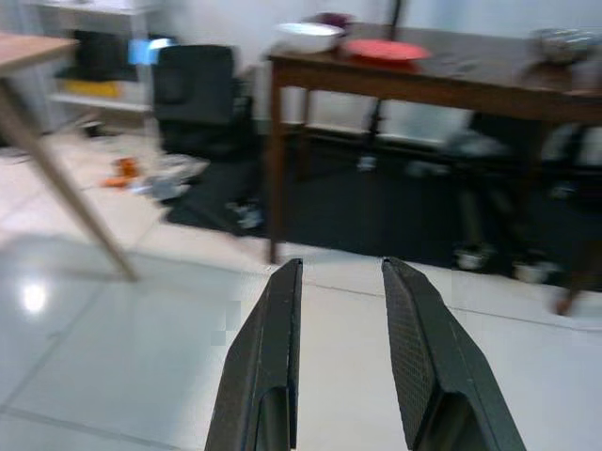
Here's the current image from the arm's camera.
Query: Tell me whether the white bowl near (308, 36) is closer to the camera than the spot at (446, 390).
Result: No
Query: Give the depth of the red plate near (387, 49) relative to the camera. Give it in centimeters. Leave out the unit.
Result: 91.0
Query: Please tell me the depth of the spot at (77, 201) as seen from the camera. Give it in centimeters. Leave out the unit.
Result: 90.9
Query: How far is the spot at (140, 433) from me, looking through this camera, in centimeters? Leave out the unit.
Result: 78.4
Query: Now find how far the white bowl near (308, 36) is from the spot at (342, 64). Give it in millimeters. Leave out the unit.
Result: 110
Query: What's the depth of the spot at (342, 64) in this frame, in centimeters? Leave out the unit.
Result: 86.3
